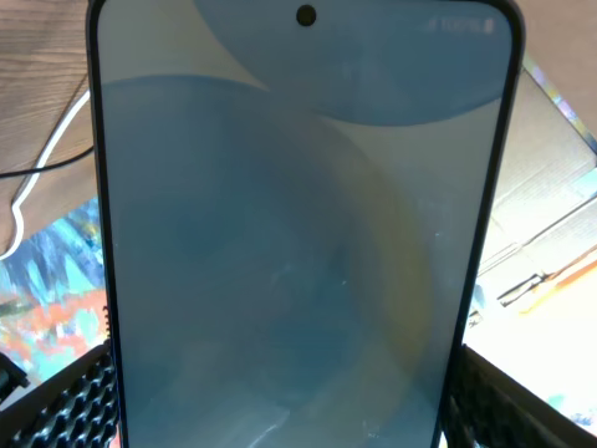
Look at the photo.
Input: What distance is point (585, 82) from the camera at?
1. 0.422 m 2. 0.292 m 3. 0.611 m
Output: 3. 0.611 m
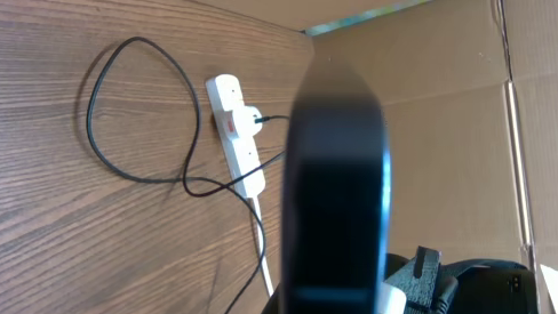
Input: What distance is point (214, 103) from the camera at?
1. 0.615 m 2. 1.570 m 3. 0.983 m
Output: 1. 0.615 m
